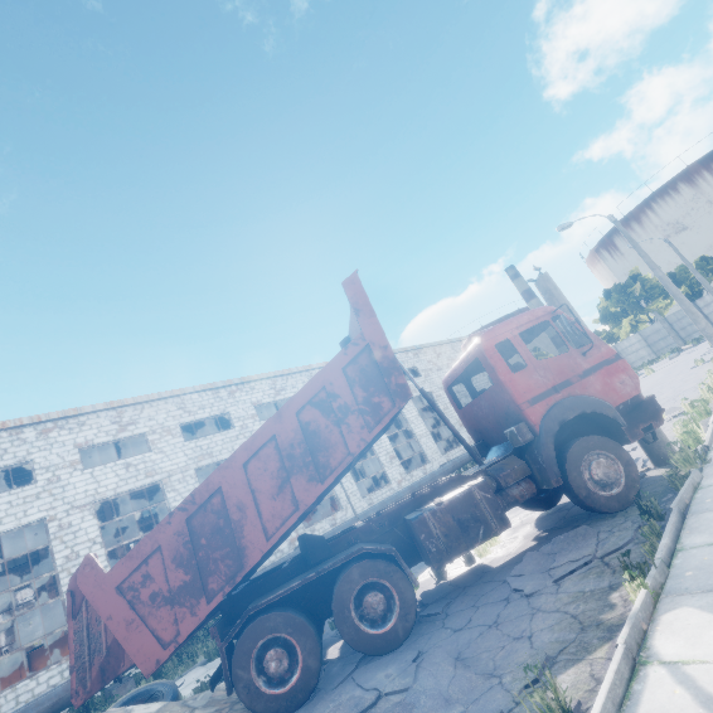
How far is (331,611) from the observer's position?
6477 mm

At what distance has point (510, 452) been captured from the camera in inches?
297

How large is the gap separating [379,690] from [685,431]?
7489 millimetres

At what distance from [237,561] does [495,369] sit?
5.31 metres

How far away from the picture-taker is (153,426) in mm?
20293

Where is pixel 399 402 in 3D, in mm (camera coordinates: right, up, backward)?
(740, -789, -6902)

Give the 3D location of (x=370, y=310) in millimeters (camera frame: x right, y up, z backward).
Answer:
(265, 849, -7480)

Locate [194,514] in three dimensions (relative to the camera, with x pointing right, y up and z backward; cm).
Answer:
(-249, -243, -614)

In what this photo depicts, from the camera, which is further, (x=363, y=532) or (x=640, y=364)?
(x=640, y=364)

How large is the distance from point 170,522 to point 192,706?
3480mm

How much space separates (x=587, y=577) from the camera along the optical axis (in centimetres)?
518

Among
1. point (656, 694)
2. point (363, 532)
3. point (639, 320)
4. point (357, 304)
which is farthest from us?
point (639, 320)

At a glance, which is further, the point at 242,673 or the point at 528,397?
the point at 528,397

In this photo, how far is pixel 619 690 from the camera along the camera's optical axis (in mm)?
3072

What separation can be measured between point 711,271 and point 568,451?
2279 inches

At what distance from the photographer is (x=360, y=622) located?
596 centimetres

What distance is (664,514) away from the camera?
221 inches

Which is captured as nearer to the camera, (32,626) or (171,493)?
(171,493)

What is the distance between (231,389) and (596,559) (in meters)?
21.3

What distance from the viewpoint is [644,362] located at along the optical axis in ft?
144

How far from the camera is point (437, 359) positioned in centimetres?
3820

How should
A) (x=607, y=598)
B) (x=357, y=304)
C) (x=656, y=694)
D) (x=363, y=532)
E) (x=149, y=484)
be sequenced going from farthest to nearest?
(x=149, y=484) > (x=357, y=304) > (x=363, y=532) > (x=607, y=598) > (x=656, y=694)

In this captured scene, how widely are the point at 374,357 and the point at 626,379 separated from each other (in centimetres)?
459
